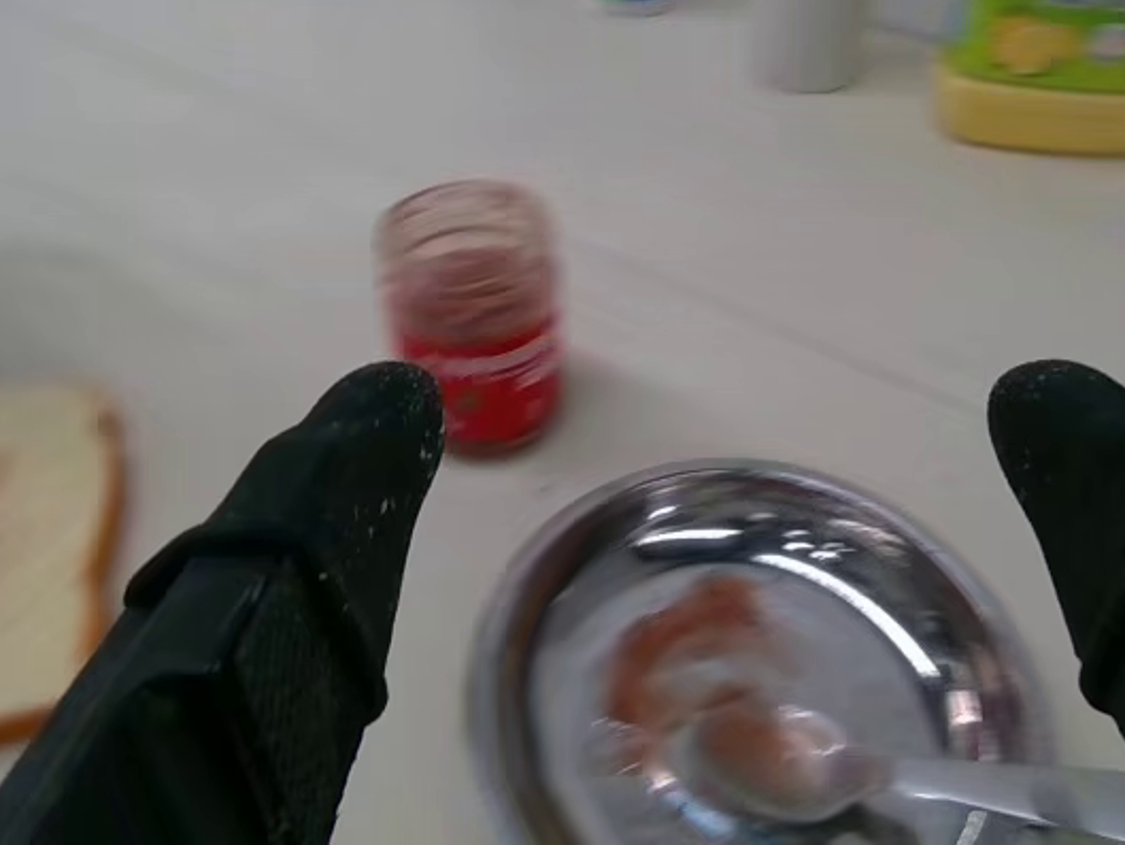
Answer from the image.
Q1. Jaw opening for the jar at 451,311?
a: 3.1 in
b: 2.1 in
A1. b

Q2. Which is the closer of the two, the spoon or the jar at 451,311?
a: the jar
b: the spoon
A2. b

Q3. Determine the length of the jar at 451,311.
a: 3.7 in
b: 2.2 in
A3. a

Q4. please estimate depth for the bread slice
a: 5.4 in
b: 3.7 in
c: 7.8 in
d: 11.4 in
A4. d

